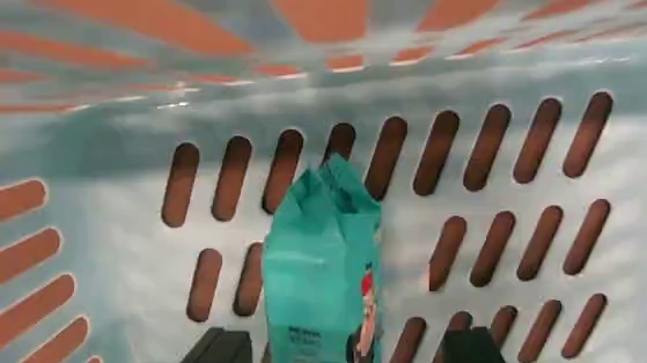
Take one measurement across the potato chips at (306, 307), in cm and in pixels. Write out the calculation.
True size ≈ 4.1 cm
Edge pixels: (265, 307), (376, 307)
Size in the image = 376 - 265 = 111 px
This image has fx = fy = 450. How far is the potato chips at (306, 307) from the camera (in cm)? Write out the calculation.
Depth = focal length · true size / size in the image = 450 · 4.1 / 111 = 16.6 cm
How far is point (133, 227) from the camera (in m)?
0.189
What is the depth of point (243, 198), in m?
0.188
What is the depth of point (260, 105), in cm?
17.7
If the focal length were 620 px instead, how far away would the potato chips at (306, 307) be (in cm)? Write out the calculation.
Depth = focal length · true size / size in the image = 620 · 4.1 / 111 = 22.9 cm
